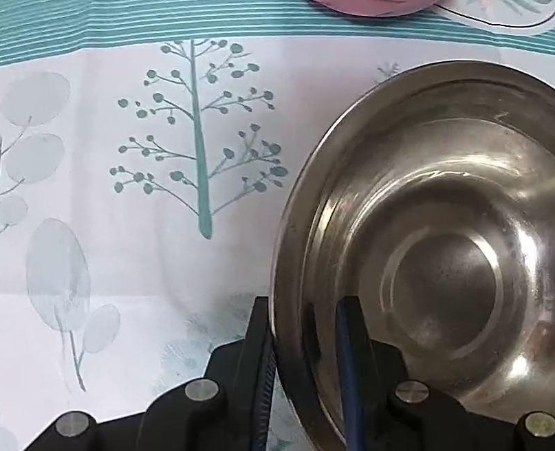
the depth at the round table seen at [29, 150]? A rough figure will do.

about 193 mm

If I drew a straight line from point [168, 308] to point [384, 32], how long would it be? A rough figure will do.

about 185 mm

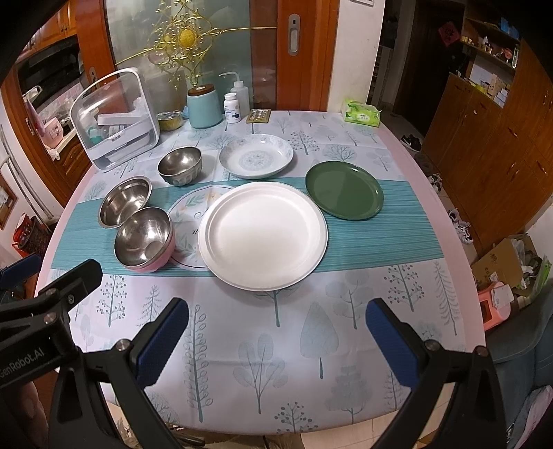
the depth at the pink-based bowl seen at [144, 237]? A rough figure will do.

about 335 mm

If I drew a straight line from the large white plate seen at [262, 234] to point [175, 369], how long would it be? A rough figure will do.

about 277 mm

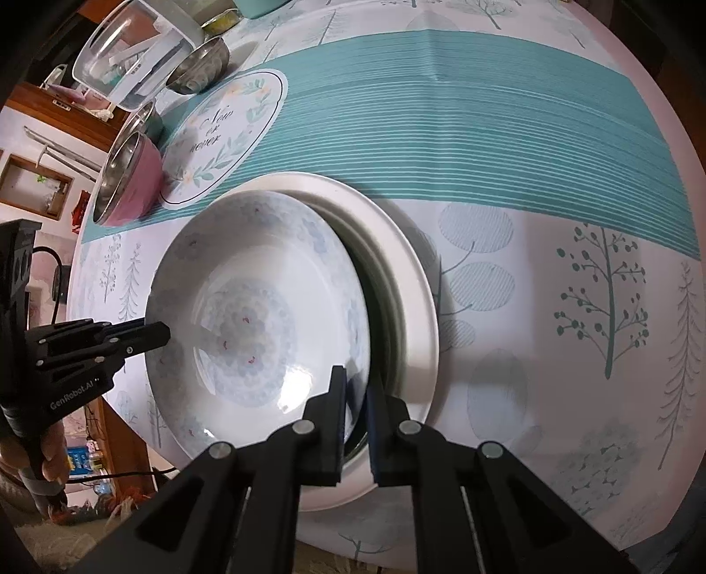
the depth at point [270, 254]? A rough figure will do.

about 162 mm

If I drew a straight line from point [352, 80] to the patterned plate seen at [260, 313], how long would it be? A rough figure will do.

about 214 mm

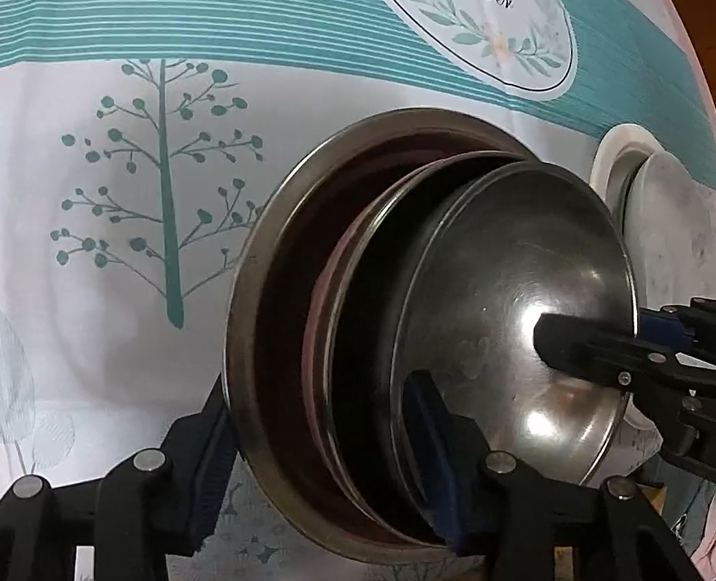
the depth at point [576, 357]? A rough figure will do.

about 132 mm

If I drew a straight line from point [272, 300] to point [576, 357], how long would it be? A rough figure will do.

about 104 mm

